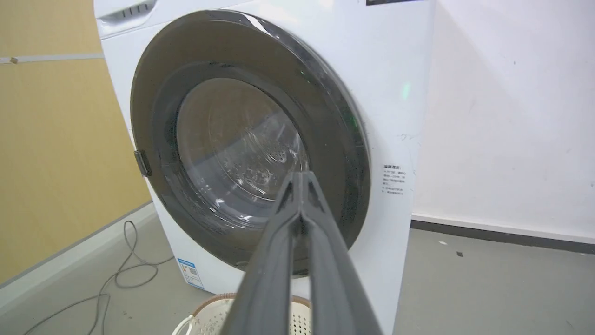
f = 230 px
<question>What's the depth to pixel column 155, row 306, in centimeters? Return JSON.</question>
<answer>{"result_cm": 70.1}</answer>
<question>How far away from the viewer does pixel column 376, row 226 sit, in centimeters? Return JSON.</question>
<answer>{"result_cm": 37.6}</answer>
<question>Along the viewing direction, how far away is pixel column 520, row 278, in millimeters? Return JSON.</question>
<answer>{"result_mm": 669}</answer>
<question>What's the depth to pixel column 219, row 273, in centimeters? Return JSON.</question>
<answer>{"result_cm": 62.5}</answer>
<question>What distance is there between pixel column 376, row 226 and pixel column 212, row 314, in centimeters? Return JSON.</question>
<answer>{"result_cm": 45.1}</answer>
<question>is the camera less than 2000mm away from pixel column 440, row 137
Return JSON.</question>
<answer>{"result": true}</answer>
